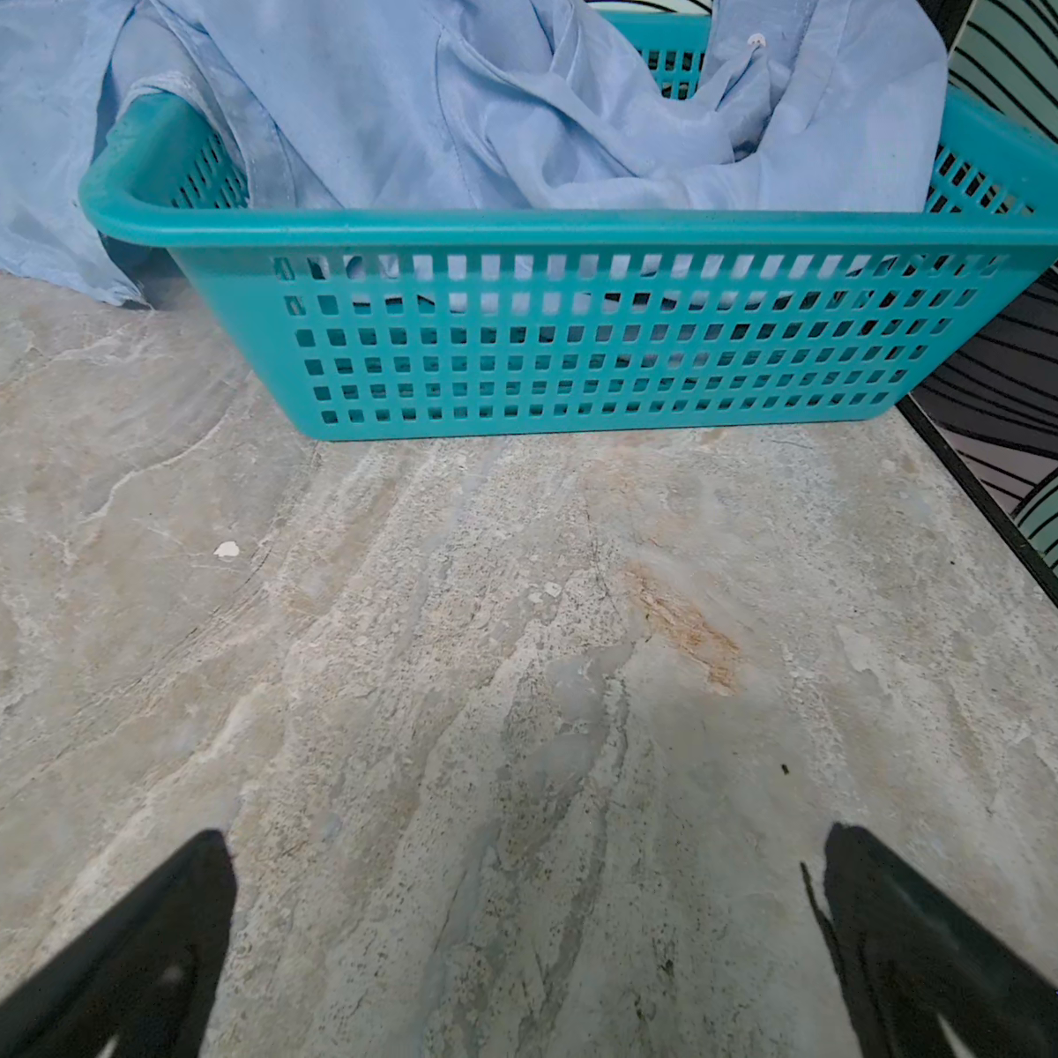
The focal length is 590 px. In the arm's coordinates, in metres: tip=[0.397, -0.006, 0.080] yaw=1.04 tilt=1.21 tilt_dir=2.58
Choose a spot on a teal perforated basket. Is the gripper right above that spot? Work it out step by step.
Teal perforated basket: pixel (458, 321)
Spot straight below the gripper: (490, 949)
Error right in the image ≈ -0.019 m
Error up in the image ≈ 0.164 m
Image right, in the arm's axes = (cos(yaw), sin(yaw)) = (cos(1.04), sin(1.04)) = (0.506, 0.862)
Image up, in the arm's axes = (-sin(yaw), cos(yaw)) = (-0.862, 0.506)
Move = error right × image right + error up × image up = -0.019 × (0.506, 0.862) + 0.164 × (-0.862, 0.506) = (-0.151, 0.067) m
Goal = tip + move = (0.397, -0.006) + (-0.151, 0.067) = (0.246, 0.061) m
Length of the move = √((-0.151)² + 0.067²) = 0.165 m
Lined up (within 0.02 m)? 0.165 ≥ 0.02, so no
